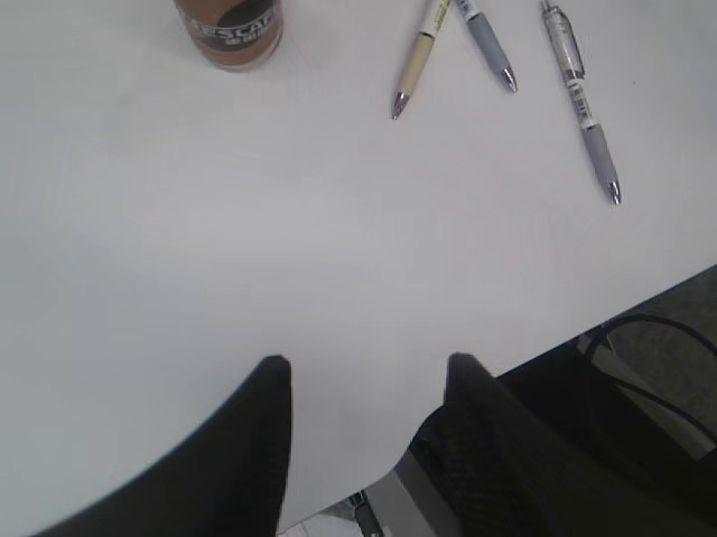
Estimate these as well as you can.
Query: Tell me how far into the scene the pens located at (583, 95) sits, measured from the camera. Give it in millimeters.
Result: Somewhere near 370 millimeters.
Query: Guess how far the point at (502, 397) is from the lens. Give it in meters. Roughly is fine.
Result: The camera is 0.10 meters from the point at (502, 397).
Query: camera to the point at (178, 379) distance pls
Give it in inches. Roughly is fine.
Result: Maybe 14 inches.
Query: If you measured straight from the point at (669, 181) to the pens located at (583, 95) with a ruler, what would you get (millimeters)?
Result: The distance is about 86 millimeters.
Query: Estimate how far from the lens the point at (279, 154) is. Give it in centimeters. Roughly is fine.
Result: Depth: 35 centimeters.
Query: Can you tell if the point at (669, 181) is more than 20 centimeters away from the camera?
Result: yes
